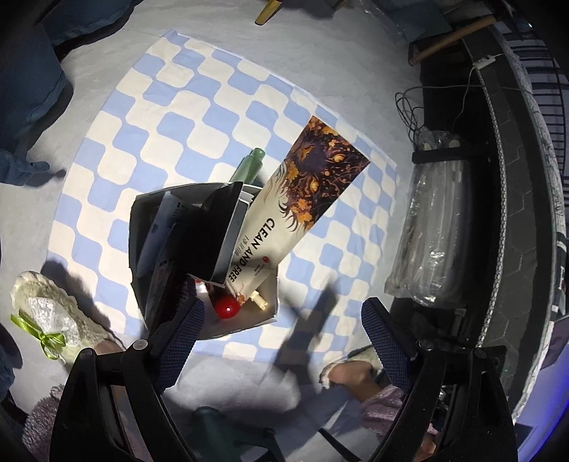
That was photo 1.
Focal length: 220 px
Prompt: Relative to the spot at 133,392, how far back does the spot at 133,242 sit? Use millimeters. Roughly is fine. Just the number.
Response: 222

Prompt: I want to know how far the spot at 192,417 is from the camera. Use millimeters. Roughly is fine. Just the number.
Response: 312

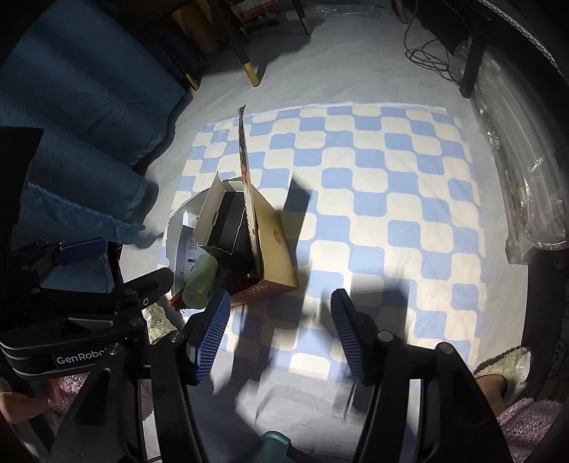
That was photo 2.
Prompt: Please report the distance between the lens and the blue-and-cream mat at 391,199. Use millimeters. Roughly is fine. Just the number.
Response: 378

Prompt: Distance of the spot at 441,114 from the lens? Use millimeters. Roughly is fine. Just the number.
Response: 358

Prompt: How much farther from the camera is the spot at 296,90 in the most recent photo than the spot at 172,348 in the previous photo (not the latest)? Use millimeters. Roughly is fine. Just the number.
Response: 497

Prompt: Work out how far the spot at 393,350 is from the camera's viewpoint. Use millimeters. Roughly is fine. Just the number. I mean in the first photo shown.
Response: 74

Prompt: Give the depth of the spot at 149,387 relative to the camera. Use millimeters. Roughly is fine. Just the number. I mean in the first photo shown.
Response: 46

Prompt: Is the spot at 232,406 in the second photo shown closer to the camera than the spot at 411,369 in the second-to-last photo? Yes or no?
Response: No.

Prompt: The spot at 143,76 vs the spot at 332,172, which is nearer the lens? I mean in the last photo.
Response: spot at 332,172

